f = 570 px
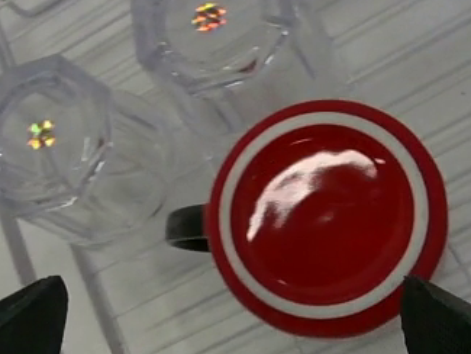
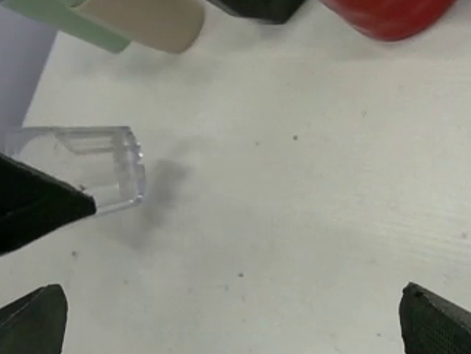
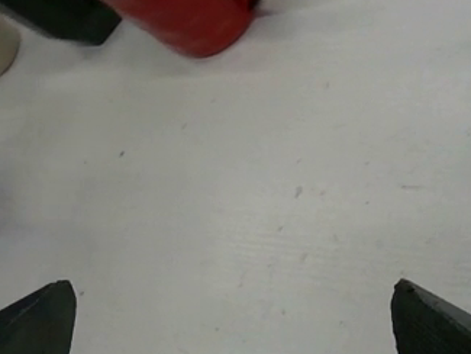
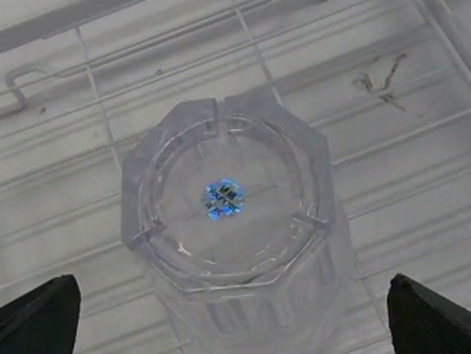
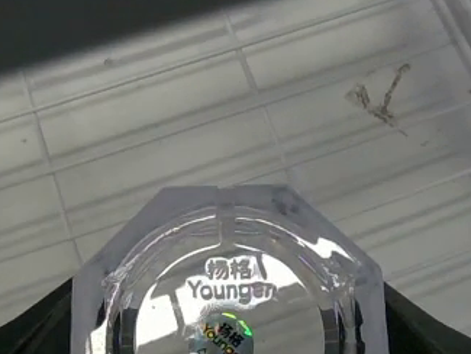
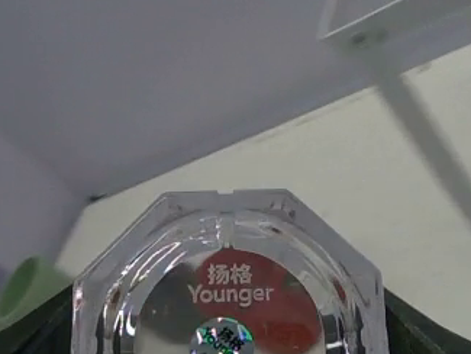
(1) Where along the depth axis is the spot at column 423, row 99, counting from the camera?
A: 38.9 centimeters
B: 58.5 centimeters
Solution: B
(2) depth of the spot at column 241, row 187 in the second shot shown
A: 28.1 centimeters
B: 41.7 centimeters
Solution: B
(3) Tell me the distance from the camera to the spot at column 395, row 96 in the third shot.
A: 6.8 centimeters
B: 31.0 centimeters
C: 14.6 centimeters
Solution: B
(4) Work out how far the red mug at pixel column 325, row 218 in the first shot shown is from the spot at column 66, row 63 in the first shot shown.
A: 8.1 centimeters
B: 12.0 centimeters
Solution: B
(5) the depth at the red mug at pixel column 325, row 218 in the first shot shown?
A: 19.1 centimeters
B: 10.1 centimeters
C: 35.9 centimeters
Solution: A
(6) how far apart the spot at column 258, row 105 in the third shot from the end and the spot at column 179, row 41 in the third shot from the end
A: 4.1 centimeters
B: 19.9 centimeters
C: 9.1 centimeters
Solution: B
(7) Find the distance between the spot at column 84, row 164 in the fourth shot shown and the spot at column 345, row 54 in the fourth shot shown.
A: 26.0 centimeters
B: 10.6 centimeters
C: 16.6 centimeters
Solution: C
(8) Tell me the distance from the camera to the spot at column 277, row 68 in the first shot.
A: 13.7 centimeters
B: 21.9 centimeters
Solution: B
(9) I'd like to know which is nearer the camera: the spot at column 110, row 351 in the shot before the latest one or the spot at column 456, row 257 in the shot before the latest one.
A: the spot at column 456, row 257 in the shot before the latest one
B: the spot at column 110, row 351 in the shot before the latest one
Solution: B
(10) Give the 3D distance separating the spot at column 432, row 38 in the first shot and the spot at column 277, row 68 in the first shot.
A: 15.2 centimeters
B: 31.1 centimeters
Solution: A
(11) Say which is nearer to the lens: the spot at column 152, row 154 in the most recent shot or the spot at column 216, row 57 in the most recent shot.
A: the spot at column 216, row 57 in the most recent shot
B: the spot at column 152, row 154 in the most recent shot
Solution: A
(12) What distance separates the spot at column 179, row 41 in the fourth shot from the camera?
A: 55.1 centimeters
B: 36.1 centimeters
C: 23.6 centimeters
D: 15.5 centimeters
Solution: B
